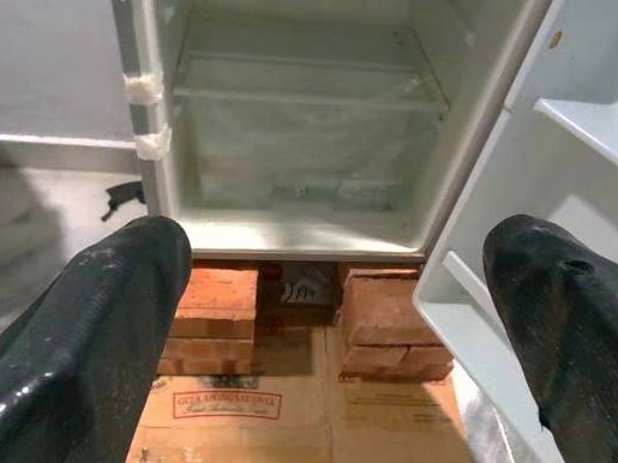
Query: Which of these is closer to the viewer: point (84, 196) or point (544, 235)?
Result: Point (544, 235)
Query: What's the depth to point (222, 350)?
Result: 0.812 m
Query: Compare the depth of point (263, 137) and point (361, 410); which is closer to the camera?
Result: Point (263, 137)
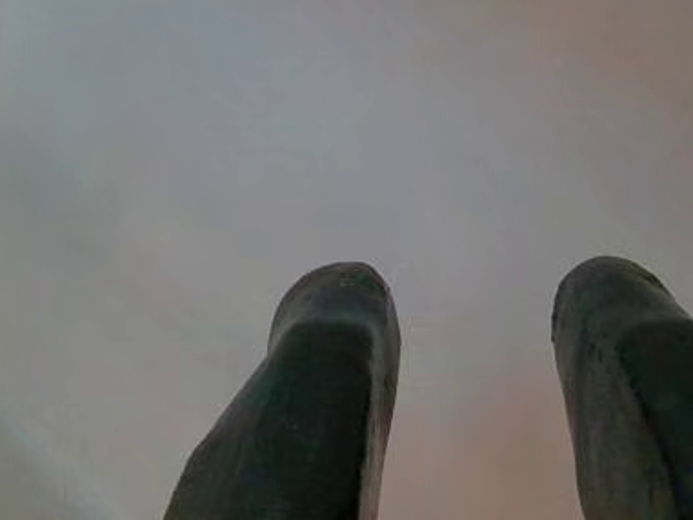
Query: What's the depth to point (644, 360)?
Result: 0.068 m
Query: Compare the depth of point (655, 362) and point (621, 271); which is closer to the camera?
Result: Point (655, 362)
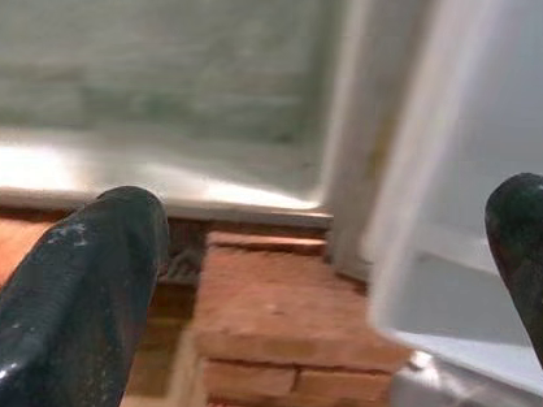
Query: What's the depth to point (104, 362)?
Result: 0.073 m
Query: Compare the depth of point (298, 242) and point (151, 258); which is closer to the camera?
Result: Point (151, 258)
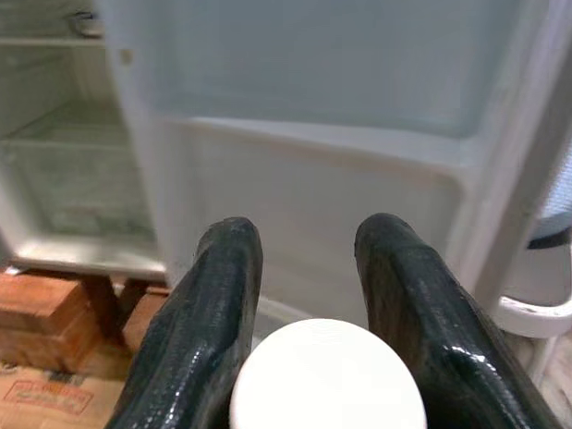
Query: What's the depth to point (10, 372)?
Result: 0.820 m
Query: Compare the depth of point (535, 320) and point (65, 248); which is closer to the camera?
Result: Point (535, 320)
